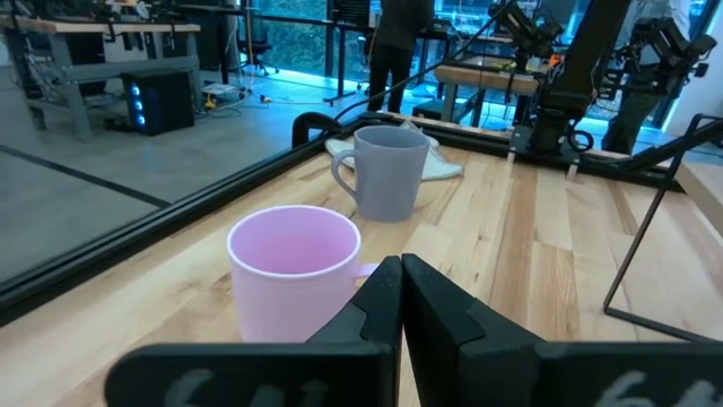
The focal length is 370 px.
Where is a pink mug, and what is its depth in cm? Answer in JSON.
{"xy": [295, 243], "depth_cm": 27.9}
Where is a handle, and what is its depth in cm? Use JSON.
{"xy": [350, 153], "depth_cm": 42.0}
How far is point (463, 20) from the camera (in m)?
3.584
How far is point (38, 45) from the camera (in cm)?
262.6
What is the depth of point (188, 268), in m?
0.345
